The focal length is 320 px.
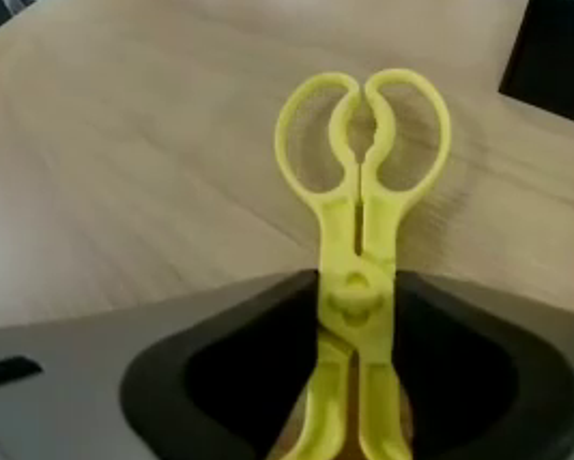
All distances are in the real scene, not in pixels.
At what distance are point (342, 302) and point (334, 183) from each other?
59 millimetres

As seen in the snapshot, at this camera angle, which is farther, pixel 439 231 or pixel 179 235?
pixel 179 235

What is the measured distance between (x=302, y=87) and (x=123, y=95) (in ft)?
0.452

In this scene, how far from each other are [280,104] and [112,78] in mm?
151

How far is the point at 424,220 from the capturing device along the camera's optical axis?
13.4 centimetres

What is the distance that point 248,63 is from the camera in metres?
0.205

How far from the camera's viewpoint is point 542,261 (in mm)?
114

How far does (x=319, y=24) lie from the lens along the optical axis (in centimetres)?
21.1

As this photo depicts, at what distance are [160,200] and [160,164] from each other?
0.079 feet

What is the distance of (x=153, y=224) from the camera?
16.4 cm

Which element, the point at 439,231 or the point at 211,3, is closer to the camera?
the point at 439,231

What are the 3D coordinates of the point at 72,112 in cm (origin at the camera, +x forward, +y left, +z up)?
(22.2, 16.6, 7.5)

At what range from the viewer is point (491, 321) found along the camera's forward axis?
6.9 cm

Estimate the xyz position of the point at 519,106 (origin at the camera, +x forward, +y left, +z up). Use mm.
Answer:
(143, -131, 63)

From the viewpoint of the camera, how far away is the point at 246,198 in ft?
0.521

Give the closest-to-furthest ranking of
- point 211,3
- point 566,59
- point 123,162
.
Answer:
point 566,59, point 123,162, point 211,3

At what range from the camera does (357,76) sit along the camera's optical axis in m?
0.178

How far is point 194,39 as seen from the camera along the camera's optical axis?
0.233 m

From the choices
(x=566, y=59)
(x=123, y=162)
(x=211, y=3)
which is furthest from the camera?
(x=211, y=3)

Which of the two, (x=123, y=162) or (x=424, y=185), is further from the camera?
(x=123, y=162)

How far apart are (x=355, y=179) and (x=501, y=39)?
0.169 metres

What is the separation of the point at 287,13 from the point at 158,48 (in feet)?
0.370

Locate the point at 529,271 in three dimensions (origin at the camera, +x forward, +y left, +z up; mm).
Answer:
(114, -96, -24)
